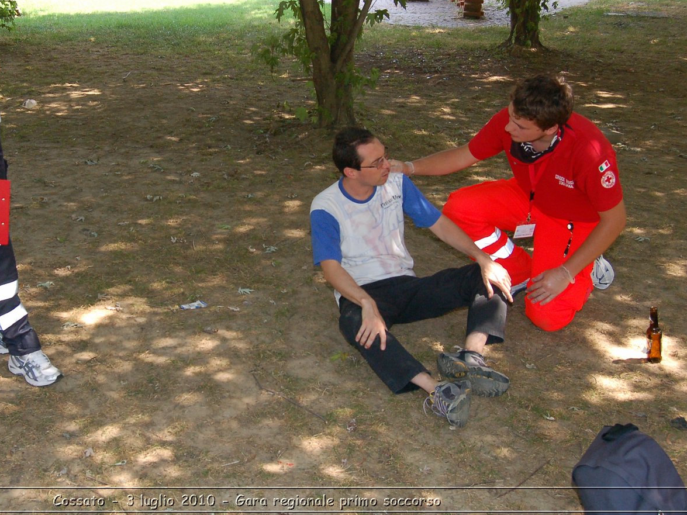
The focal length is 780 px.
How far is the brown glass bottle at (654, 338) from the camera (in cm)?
388.7
